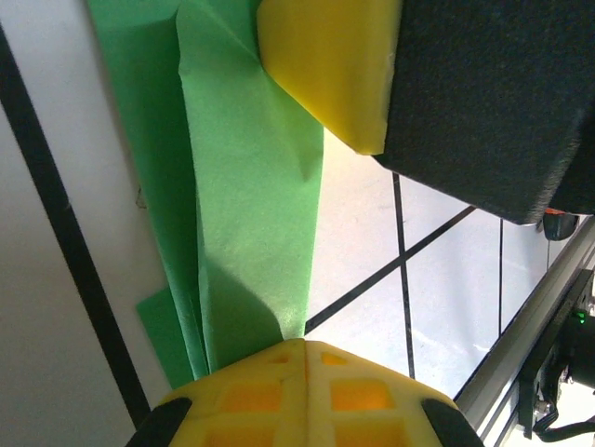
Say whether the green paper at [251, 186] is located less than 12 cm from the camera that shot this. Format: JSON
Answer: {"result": true}
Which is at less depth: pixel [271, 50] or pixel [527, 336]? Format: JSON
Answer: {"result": "pixel [271, 50]"}
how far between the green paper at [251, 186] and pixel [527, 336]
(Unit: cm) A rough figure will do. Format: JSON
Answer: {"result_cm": 29}
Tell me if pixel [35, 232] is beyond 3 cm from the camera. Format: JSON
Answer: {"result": true}
